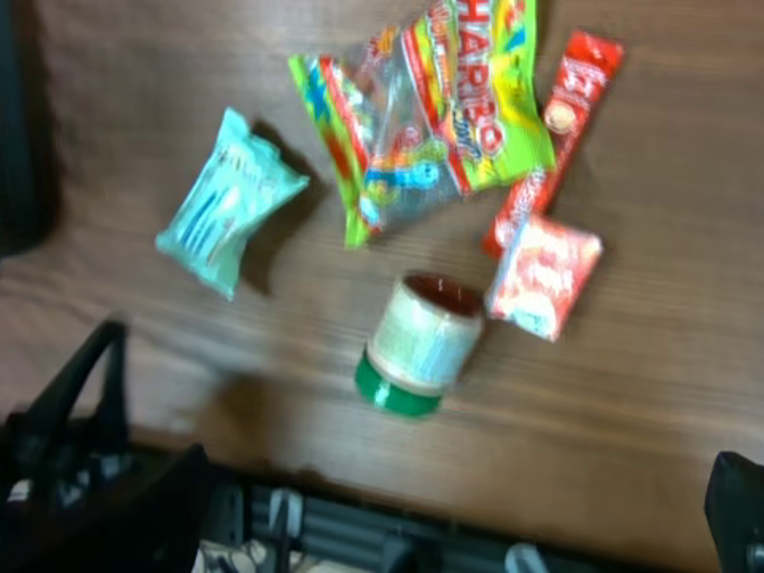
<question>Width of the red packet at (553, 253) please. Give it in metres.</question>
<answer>I'd say 0.05 metres.</answer>
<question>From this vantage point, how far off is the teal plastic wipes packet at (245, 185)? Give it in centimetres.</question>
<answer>37 centimetres.</answer>
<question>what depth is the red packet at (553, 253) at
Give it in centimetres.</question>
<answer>33 centimetres from the camera.</answer>
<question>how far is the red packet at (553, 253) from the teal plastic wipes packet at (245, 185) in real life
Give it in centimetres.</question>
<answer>Roughly 22 centimetres in a straight line.</answer>
